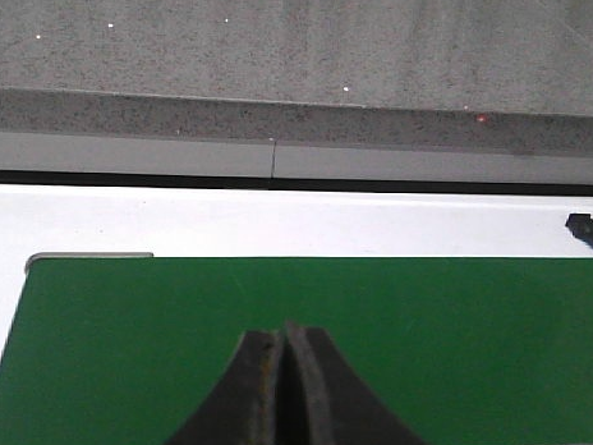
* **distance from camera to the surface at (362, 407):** 3.5 inches
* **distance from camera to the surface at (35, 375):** 13.0 inches
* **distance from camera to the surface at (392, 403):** 13.4 inches
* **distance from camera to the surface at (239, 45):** 25.4 inches
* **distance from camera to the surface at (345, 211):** 23.5 inches
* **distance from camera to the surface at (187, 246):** 21.0 inches
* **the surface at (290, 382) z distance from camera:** 4.3 inches
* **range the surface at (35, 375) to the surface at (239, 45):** 16.5 inches
